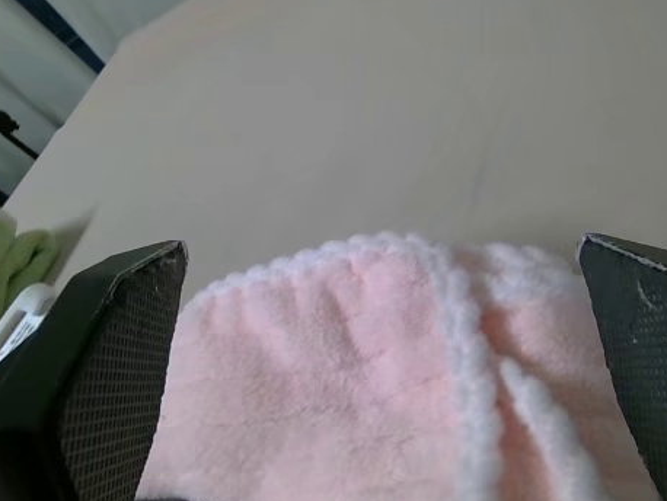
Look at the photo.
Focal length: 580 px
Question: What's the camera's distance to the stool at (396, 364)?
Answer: I don't see the stool anywhere in the frame.

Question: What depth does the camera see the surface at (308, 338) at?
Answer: 15.1 centimetres, roughly.

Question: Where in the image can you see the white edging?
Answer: (466, 350)

